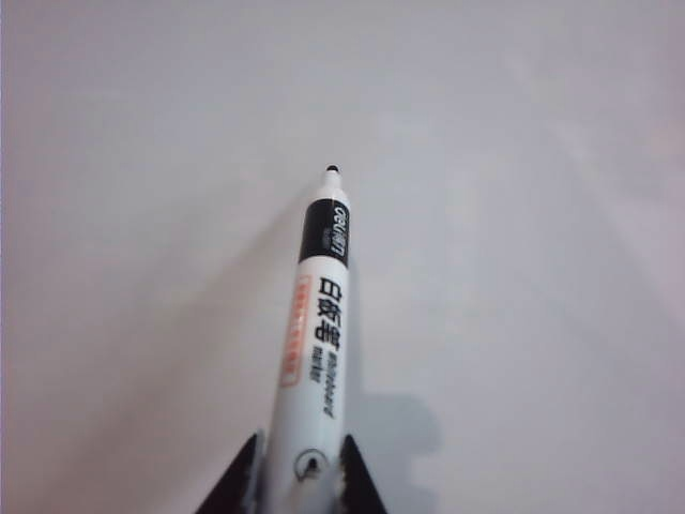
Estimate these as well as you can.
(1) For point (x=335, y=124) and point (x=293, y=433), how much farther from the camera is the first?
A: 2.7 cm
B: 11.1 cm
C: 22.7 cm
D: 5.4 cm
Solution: B
